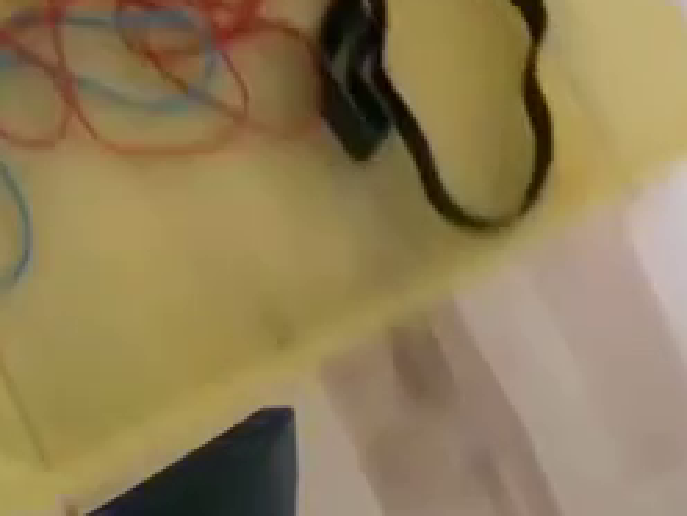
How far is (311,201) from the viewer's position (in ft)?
1.040

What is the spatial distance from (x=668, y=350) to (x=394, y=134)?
13.4 cm

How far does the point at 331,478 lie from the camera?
30.1cm

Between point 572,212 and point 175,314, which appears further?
point 572,212

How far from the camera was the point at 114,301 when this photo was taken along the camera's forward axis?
29.7 centimetres

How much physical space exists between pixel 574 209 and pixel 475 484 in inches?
4.34

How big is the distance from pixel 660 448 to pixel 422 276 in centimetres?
11.3

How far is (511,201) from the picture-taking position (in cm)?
33.3

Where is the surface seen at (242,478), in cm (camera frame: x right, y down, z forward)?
(-0.9, 2.1, 8.6)

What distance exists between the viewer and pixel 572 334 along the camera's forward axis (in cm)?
33.0

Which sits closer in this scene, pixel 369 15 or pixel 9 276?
pixel 9 276

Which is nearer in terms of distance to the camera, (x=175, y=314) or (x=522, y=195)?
(x=175, y=314)

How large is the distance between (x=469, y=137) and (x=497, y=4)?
2.21 inches

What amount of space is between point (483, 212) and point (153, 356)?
126mm

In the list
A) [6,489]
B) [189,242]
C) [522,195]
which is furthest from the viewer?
[522,195]

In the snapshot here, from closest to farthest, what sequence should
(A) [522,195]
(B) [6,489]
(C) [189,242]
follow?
(B) [6,489]
(C) [189,242]
(A) [522,195]

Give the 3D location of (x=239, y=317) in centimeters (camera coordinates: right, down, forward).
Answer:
(-3.3, 2.0, 30.4)

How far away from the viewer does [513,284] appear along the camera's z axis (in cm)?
32.8

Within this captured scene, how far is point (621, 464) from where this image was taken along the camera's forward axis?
32.3 centimetres

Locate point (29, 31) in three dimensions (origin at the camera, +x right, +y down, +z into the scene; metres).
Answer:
(-0.100, -0.072, 0.309)

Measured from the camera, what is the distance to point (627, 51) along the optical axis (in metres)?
0.358

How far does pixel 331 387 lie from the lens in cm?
30.7

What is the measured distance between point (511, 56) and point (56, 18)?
0.161 meters
